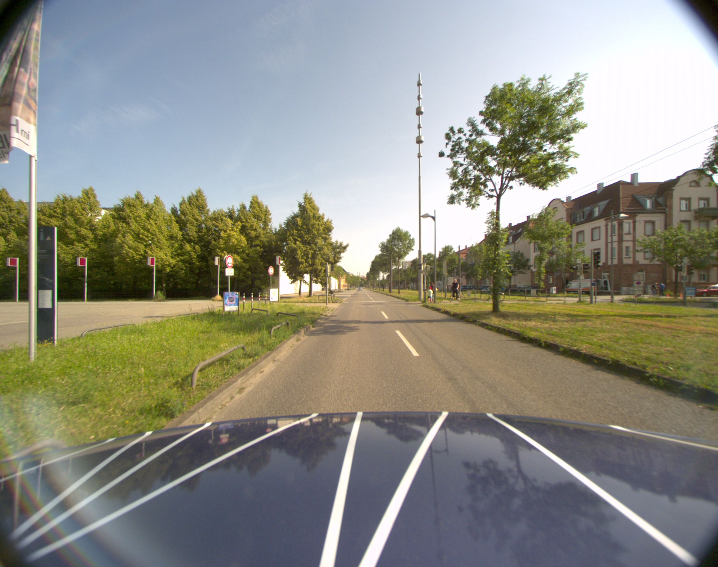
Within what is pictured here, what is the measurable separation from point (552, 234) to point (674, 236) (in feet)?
34.9

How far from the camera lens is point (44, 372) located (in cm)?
427

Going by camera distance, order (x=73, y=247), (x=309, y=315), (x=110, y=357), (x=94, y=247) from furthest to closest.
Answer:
1. (x=94, y=247)
2. (x=73, y=247)
3. (x=309, y=315)
4. (x=110, y=357)

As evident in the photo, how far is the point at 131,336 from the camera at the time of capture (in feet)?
23.6

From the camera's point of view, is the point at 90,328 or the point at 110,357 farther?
the point at 90,328

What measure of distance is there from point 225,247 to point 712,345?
96.4 ft

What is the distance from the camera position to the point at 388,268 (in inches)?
1943

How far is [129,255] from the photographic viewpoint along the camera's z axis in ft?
73.5

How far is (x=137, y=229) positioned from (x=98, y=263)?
651cm

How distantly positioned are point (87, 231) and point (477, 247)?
43.9 metres

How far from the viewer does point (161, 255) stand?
23.1 m

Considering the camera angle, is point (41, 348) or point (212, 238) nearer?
point (41, 348)

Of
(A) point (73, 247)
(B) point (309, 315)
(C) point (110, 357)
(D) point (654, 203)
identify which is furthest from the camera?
(D) point (654, 203)

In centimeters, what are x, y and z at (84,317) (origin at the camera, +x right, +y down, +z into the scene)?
(-1327, 148, 1210)

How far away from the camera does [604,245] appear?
127ft

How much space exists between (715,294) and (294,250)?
44009mm

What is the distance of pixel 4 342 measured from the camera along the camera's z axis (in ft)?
23.9

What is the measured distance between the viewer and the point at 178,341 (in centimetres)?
677

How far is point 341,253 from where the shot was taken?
3104 cm

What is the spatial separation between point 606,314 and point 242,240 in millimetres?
26690

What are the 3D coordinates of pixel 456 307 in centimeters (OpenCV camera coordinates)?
(592, 130, 1547)

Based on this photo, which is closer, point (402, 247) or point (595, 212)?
point (402, 247)

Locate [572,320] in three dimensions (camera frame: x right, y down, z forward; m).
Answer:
(8.27, 1.34, 9.86)
